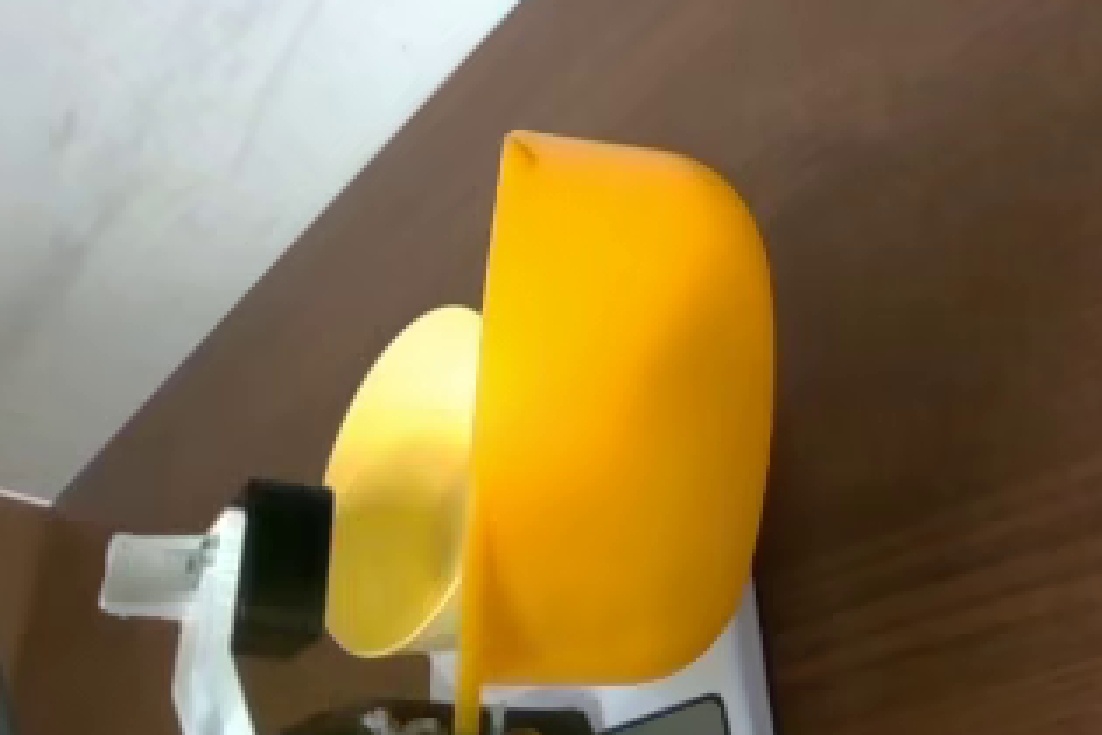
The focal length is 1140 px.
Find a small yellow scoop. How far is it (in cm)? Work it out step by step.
Pixel: (547, 474)
Opposite edges: (517, 680), (594, 143)
Size in pixels = √((594 − 517)² + (680 − 143)²) = 542 px
True size ≈ 5.4 cm
Depth = focal length × true size ÷ size in pixels = 1140 × 5.4 ÷ 542 = 11.4 cm
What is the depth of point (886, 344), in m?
0.34
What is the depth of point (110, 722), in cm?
79.2
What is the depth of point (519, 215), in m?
0.11
